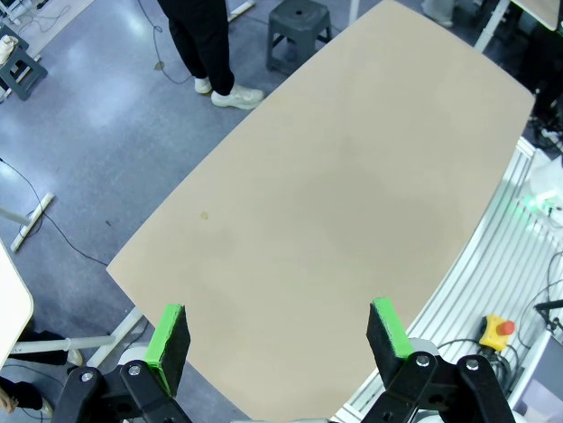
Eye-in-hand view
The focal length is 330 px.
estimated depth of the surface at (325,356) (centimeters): 62.0
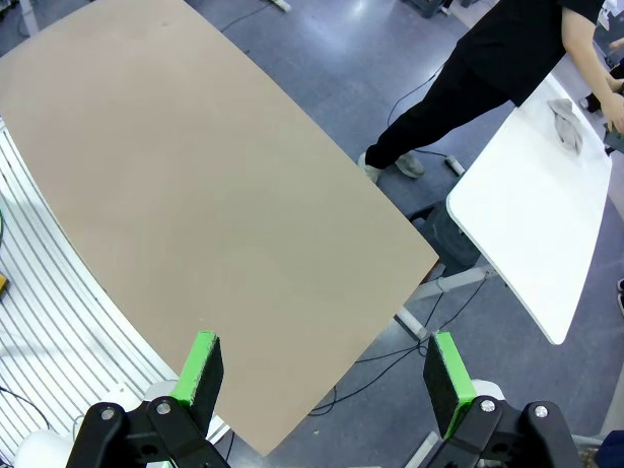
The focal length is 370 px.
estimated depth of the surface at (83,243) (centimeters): 62.6
